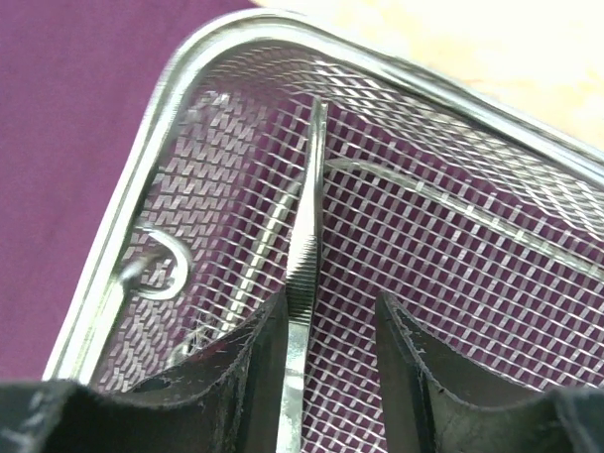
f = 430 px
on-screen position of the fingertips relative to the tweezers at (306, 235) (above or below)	below
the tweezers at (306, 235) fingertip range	24 mm
